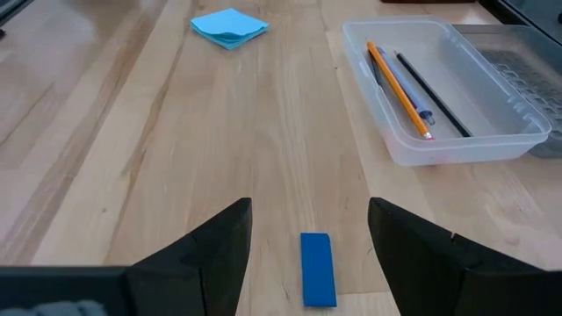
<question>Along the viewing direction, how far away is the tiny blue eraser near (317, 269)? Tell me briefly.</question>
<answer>I'd say 18.5 centimetres.</answer>
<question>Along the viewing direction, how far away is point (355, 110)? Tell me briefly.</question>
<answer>I'd say 29.6 centimetres.</answer>
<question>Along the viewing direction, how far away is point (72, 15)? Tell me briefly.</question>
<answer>I'd say 38.6 centimetres.</answer>
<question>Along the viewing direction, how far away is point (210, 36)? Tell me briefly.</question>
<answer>I'd say 36.1 centimetres.</answer>
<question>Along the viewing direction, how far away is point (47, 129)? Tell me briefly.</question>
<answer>I'd say 25.2 centimetres.</answer>
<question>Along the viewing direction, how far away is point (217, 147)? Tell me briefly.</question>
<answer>I'd say 25.2 centimetres.</answer>
